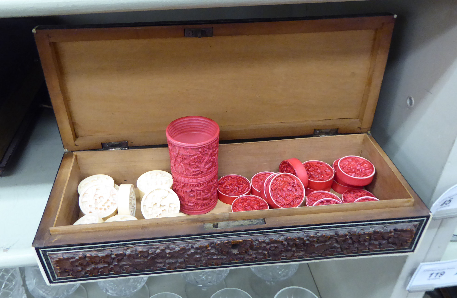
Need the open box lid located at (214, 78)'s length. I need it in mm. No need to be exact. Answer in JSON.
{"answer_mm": 285}
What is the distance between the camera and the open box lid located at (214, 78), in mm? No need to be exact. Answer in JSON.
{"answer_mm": 367}
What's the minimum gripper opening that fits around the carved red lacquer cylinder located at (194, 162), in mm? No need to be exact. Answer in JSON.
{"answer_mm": 38}
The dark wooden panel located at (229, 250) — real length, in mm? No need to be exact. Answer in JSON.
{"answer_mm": 280}
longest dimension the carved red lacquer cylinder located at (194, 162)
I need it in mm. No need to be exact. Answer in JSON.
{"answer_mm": 82}
